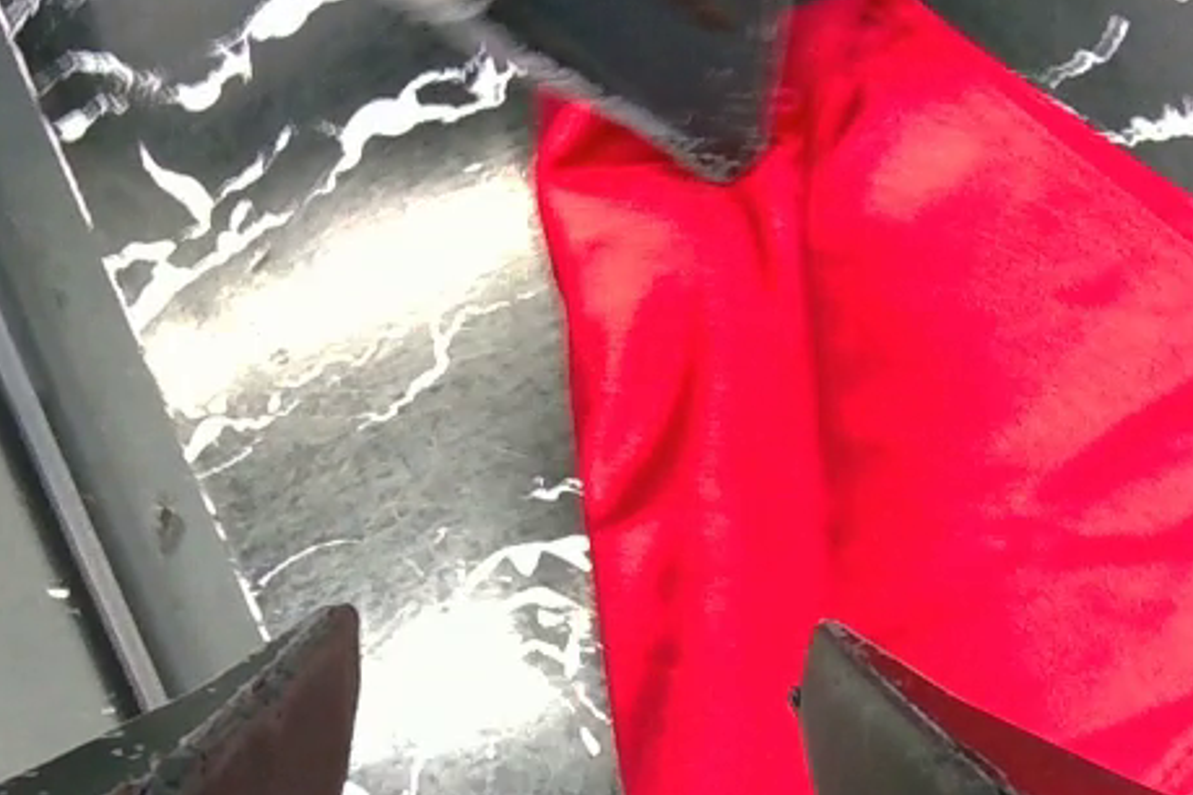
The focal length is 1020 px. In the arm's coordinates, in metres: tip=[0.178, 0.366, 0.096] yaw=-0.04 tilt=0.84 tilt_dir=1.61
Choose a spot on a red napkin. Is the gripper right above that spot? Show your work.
Red napkin: pixel (947, 388)
Where the gripper would land: (601, 589)
Offset right in the image ≈ 0.075 m
Offset up in the image ≈ 0.043 m
Image right, in the arm's axes = (cos(yaw), sin(yaw)) = (cos(-0.04), sin(-0.04)) = (0.999, -0.040)
Image up, in the arm's axes = (-sin(yaw), cos(yaw)) = (0.040, 0.999)
Move = offset right * image right + offset up * image up = 0.075 * (0.999, -0.040) + 0.043 * (0.040, 0.999) = (0.077, 0.040) m
Target = tip + move = (0.178, 0.366) + (0.077, 0.040) = (0.255, 0.406) m
Distance to move = sqrt(0.077^2 + 0.040^2) = 0.087 m
Lined up (within 0.02 m)? 0.087 >= 0.02, so no
